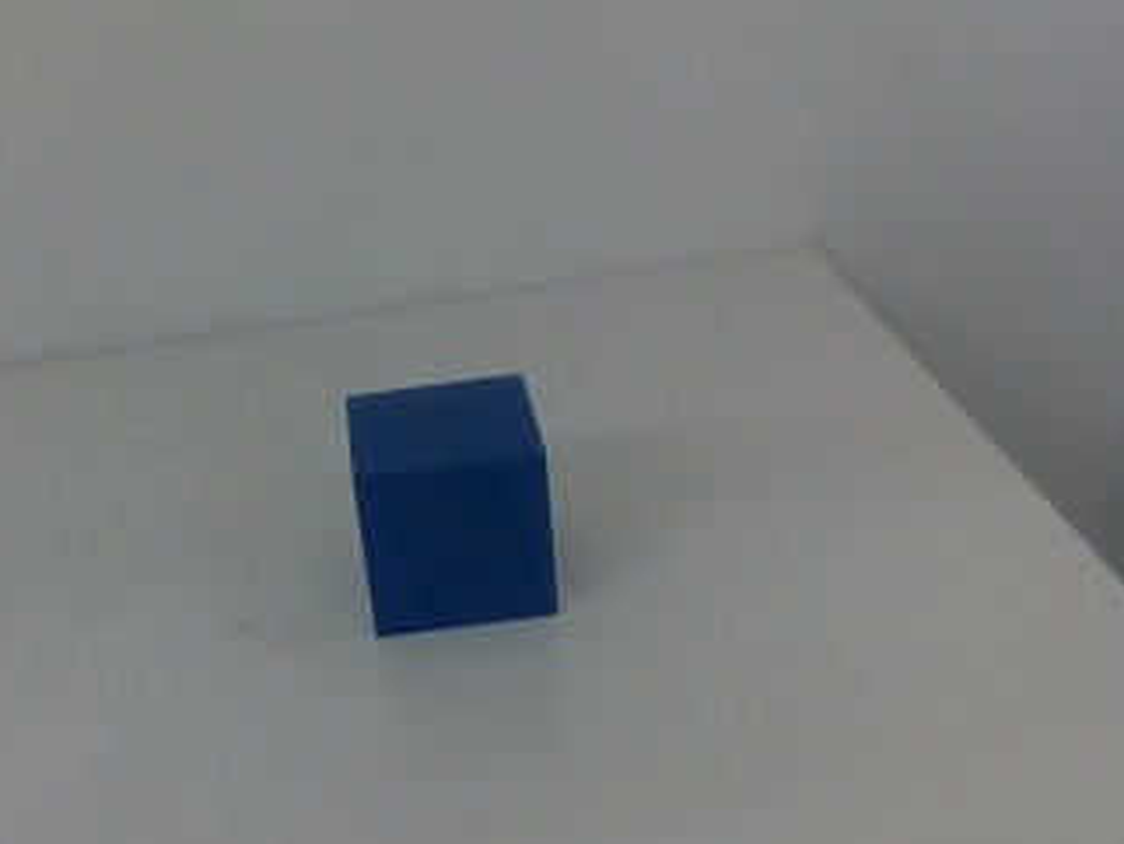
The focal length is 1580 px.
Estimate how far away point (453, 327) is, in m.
0.62
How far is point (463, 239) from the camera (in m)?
0.63
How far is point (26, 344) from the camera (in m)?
0.64
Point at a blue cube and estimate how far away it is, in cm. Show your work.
Position in the image: (446, 446)
Endpoints: (438, 388), (469, 620)
Size in pixels = sqrt((469 - 438)^2 + (620 - 388)^2) = 234 px
Real size: about 6.7 cm
Distance from the camera = focal length * real size / size in pixels = 1580 * 6.7 / 234 = 45.2 cm
